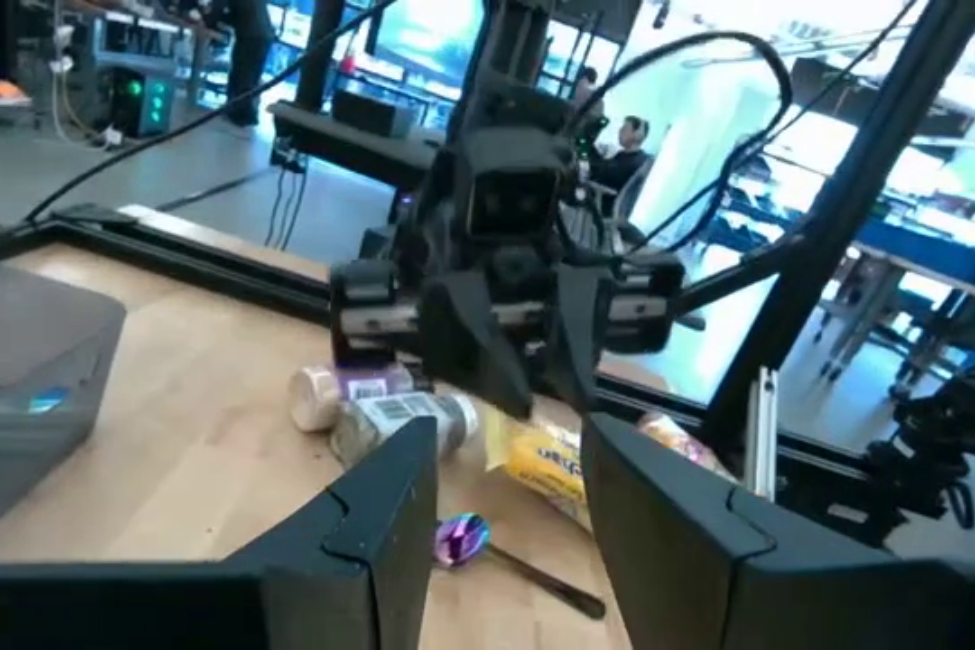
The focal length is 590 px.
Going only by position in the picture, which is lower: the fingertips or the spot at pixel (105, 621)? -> the spot at pixel (105, 621)
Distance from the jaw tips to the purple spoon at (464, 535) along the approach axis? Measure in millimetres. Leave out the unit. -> 197
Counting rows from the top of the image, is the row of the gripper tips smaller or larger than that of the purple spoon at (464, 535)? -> smaller
